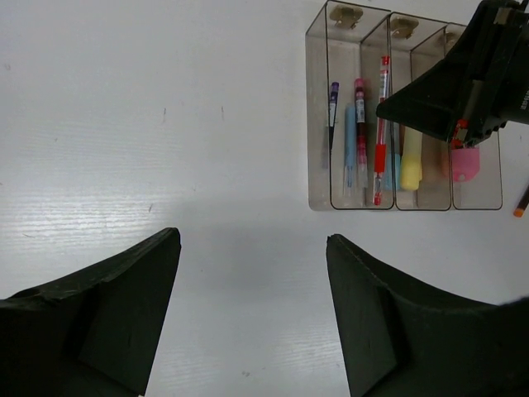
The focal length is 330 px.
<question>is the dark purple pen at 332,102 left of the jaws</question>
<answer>no</answer>
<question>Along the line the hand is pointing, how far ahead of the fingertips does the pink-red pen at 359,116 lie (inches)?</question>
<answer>roughly 10.2 inches</answer>
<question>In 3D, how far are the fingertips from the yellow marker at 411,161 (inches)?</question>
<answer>roughly 12.4 inches</answer>
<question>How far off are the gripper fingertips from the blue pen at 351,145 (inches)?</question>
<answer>roughly 11.5 inches</answer>
